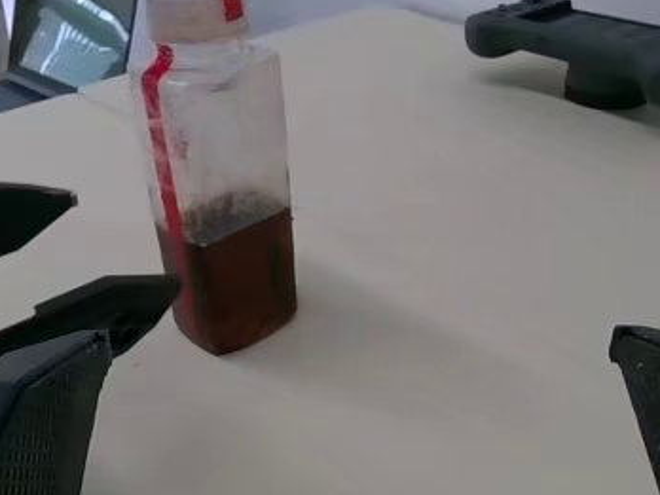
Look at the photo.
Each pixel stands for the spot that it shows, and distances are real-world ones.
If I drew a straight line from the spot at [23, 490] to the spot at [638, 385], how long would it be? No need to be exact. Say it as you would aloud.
three inches
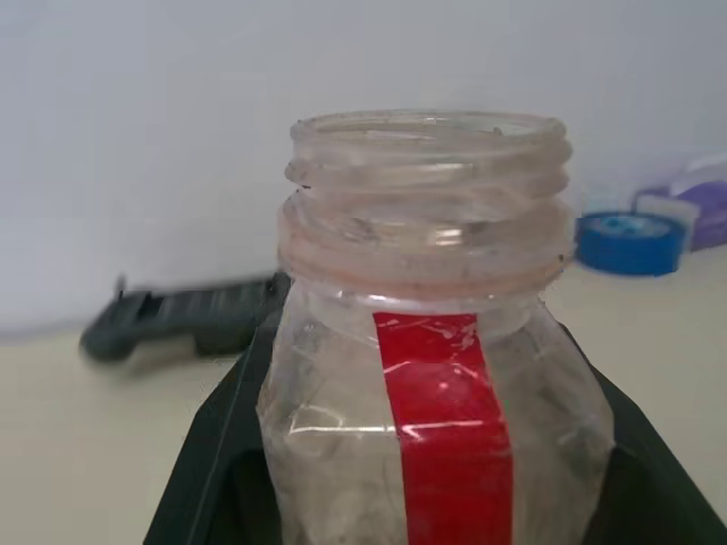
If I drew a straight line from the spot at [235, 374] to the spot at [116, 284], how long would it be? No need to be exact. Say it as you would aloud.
nineteen inches
